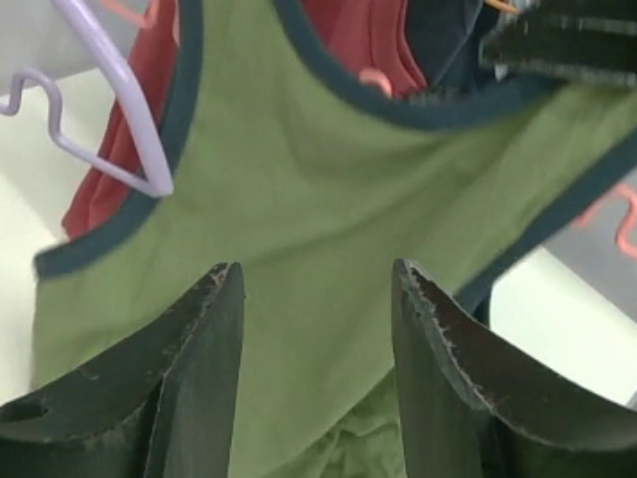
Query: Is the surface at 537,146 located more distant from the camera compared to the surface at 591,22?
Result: yes
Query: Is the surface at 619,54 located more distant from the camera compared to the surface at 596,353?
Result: no
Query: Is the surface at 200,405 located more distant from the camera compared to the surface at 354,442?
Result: no
